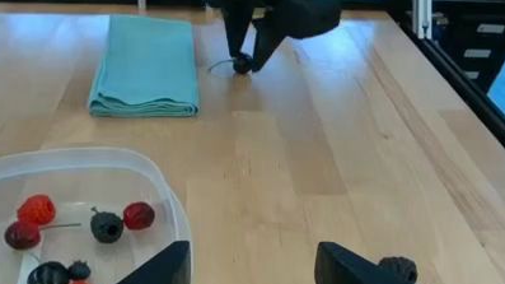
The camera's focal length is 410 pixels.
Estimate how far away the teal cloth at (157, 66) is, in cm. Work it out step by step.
Real size ≈ 11.0 cm
Endpoints: (99, 66), (195, 66)
Size in pixels = 195 - 99 = 96 px
Depth = focal length · real size / size in pixels = 410 · 11.0 / 96 = 47.0 cm
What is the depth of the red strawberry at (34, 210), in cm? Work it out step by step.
Real size ≈ 2.6 cm
Endpoints: (18, 210), (55, 210)
Size in pixels = 55 - 18 = 37 px
Depth = focal length · real size / size in pixels = 410 · 2.6 / 37 = 28.8 cm
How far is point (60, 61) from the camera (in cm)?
51.2
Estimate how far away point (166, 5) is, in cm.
65.0
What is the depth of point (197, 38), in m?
0.577
